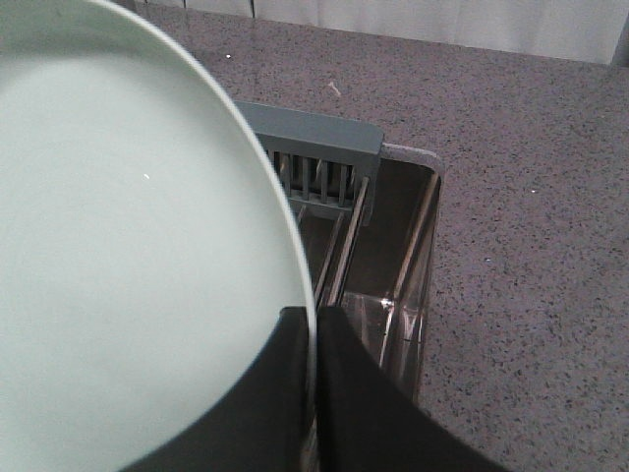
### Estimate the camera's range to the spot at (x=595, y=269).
11.7 inches or so.

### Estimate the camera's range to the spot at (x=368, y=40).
20.1 inches or so.

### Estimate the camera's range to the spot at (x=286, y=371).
3.4 inches or so.

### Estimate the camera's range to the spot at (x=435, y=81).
17.9 inches or so.

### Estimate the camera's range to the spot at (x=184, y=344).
5.7 inches or so.

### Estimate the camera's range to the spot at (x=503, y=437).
9.1 inches or so.

